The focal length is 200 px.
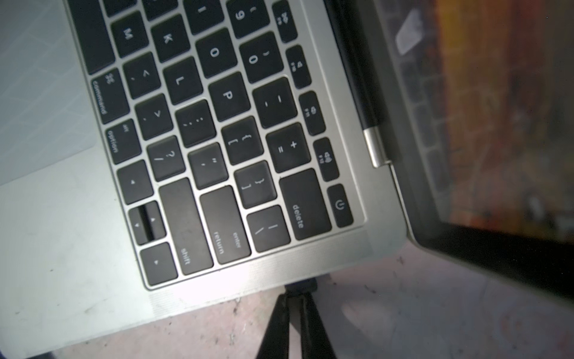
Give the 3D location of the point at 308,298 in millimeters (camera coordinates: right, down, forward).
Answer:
(8, 45, 87)

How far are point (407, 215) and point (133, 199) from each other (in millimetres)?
122

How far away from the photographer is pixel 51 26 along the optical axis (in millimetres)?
93

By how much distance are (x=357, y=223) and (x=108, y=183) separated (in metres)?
0.115

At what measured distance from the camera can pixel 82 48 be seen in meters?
0.092

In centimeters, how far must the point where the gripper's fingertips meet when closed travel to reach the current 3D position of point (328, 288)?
1.9

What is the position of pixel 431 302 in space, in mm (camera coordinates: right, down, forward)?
(64, 49, 91)

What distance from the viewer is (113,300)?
0.322 ft

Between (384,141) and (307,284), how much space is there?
67 mm

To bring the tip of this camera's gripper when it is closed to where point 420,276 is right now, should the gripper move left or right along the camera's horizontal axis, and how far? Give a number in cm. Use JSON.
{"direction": "right", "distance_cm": 5.8}

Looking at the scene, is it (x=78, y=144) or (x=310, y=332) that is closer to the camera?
(x=310, y=332)

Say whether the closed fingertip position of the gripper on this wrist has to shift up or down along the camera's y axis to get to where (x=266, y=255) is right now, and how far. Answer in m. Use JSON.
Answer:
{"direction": "up", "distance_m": 0.022}

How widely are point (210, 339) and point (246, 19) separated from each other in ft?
0.459

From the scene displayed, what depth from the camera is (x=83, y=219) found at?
3.80 inches

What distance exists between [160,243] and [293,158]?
0.071 meters

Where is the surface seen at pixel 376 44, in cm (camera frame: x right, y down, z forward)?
(3.4, -5.2, 7.9)

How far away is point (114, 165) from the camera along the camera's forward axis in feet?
0.307

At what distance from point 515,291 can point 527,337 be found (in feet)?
0.063

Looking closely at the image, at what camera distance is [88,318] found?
0.099m

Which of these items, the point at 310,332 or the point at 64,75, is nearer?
the point at 310,332

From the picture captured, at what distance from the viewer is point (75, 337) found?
0.328 feet

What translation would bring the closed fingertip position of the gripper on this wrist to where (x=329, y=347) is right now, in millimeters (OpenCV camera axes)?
(12, -4, -33)

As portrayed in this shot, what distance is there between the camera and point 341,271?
95 millimetres

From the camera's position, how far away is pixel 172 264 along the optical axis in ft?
0.305

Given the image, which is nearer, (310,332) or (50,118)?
(310,332)
